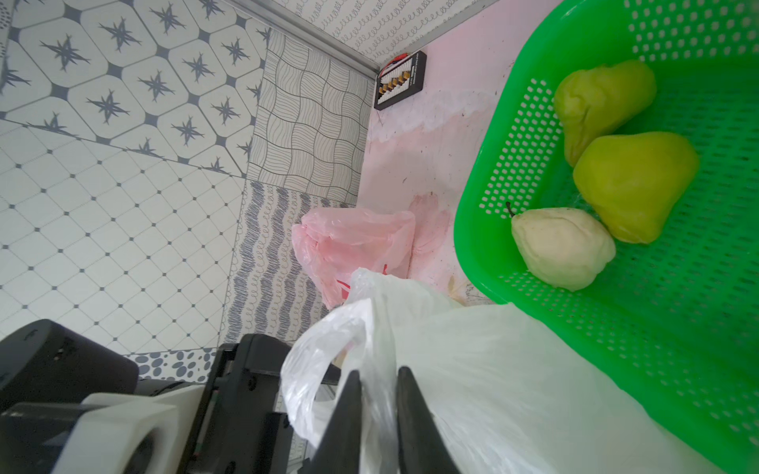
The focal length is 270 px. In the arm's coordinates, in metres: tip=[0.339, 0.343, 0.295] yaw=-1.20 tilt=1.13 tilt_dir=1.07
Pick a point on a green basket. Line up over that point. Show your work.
Green basket: at (662, 321)
Where the gripper would land: (614, 346)
Offset right in the picture ≈ 0.036 m
Offset up in the picture ≈ 0.021 m
Picture right, in the arm's axes = (cos(yaw), sin(yaw)) = (cos(-1.20), sin(-1.20)) = (0.362, -0.932)
Picture up, in the arm's axes = (-sin(yaw), cos(yaw)) = (0.932, 0.362)
Move = offset right × picture right + offset up × picture up = 0.036 × (0.362, -0.932) + 0.021 × (0.932, 0.362) = (0.033, -0.026) m
Target = tip + move = (0.339, 0.343) + (0.033, -0.026) = (0.372, 0.317) m
Length of the move = √(0.033² + (-0.026)²) = 0.042 m
Lined up to begin with (within 0.02 m)? 0.042 ≥ 0.02, so no
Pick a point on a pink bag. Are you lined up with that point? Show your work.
Pink bag: at (344, 239)
Where the gripper would land: (614, 346)
Offset right in the picture ≈ -0.269 m
Offset up in the picture ≈ 0.134 m
Picture right, in the arm's axes = (cos(yaw), sin(yaw)) = (cos(-1.20), sin(-1.20)) = (0.362, -0.932)
Picture up, in the arm's axes = (-sin(yaw), cos(yaw)) = (0.932, 0.362)
Move = offset right × picture right + offset up × picture up = -0.269 × (0.362, -0.932) + 0.134 × (0.932, 0.362) = (0.028, 0.299) m
Target = tip + move = (0.339, 0.343) + (0.028, 0.299) = (0.367, 0.642) m
Length of the move = √(0.028² + 0.299²) = 0.300 m
Lined up (within 0.02 m)? 0.300 ≥ 0.02, so no
